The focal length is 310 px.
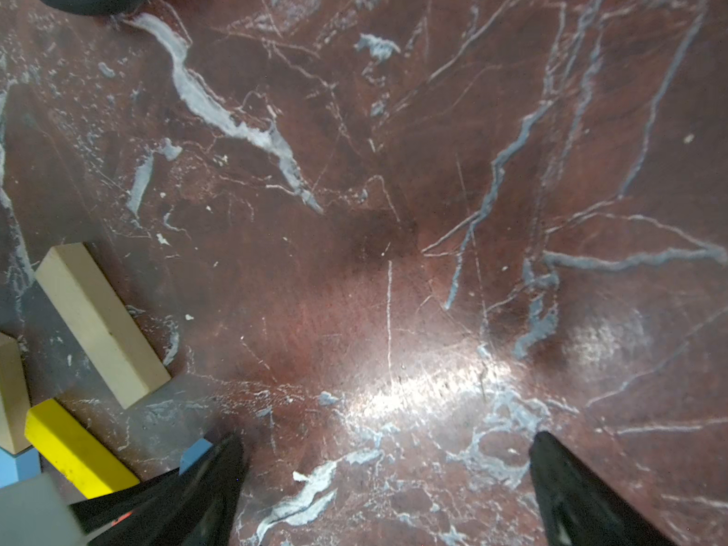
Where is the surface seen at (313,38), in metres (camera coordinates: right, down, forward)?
(-0.018, -0.081, 0.116)

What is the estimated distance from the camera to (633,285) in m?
0.097

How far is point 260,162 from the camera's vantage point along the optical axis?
5.40 inches

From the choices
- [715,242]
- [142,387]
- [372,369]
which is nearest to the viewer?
[715,242]

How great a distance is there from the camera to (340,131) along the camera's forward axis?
0.121m

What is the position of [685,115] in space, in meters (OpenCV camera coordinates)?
(0.092, -0.042, 0.083)

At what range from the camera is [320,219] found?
133 millimetres

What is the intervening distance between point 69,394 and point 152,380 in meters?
0.110

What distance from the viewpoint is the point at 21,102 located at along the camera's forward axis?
7.17 inches

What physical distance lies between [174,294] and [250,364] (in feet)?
0.180

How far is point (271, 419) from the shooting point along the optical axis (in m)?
0.174

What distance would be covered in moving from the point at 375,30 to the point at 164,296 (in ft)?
0.531

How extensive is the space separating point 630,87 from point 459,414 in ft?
0.402

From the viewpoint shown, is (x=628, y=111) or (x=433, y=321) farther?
(x=433, y=321)

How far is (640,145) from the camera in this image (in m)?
0.088

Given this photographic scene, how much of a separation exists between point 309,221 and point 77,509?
0.175 m

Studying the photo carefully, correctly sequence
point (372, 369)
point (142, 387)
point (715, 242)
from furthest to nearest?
point (142, 387) → point (372, 369) → point (715, 242)

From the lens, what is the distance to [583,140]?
93 millimetres

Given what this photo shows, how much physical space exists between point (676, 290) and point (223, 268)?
181 mm

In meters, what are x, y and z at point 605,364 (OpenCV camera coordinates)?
(0.086, 0.030, 0.106)

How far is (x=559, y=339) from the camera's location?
11.0cm

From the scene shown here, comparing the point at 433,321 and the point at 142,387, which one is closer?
the point at 433,321

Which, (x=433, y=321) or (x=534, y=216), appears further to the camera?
(x=433, y=321)
